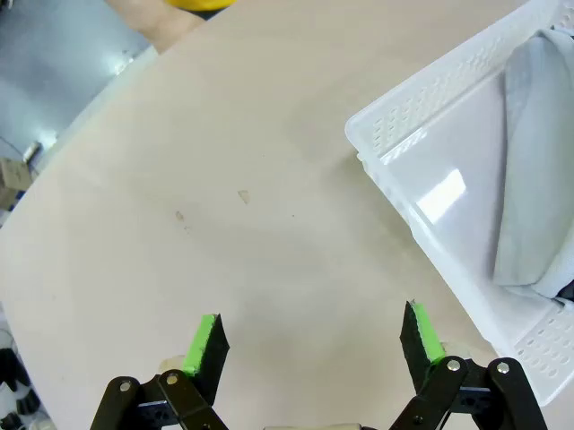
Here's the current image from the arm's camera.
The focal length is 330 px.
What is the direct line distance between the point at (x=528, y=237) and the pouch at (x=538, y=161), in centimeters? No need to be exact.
6
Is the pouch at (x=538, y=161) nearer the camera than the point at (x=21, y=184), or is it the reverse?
pouch at (x=538, y=161)
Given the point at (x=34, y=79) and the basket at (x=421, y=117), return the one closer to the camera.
basket at (x=421, y=117)
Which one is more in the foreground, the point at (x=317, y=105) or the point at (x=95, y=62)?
point at (x=317, y=105)
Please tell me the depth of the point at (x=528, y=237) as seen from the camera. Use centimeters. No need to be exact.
20
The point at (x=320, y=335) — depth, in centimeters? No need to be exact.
24
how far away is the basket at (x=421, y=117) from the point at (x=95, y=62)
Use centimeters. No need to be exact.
174
